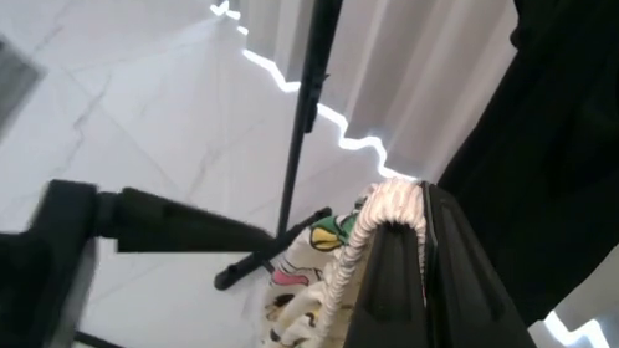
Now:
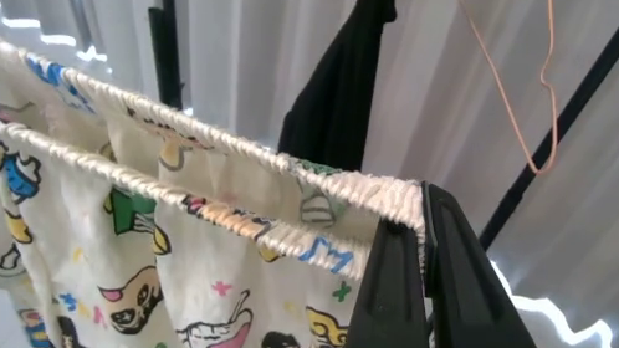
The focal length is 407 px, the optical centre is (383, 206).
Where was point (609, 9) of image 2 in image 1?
out of view
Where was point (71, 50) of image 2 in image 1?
[208, 2]
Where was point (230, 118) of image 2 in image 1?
[348, 102]
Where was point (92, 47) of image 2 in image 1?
[226, 1]
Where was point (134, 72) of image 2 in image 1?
[263, 36]
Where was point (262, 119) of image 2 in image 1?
[381, 111]
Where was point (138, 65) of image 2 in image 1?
[268, 29]
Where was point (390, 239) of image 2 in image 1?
on the gripper
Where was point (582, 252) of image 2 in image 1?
out of view
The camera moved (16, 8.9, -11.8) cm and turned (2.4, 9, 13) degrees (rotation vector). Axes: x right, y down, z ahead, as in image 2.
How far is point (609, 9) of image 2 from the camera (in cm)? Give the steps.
Match in image 1: out of view, so can't triangulate
Estimated depth: about 91.2 cm
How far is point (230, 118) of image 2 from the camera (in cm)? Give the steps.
Match in image 1: (348, 102)
Lens distortion: small
Corrected for the turn = (348, 102) rotated by (-2.4, -9, -13) degrees = (262, 135)
Shift in x = 262 - 230 = 32 px
Pixels from centre = 262 - 383 = -121 px
Depth = (focal length * move right - pixels from centre * move ahead) / shift = (407 * 16 - (-121) * (-11.8)) / 32 = (6512 - 1427.8) / 32 = 5084.2 / 32 = 158.9 cm
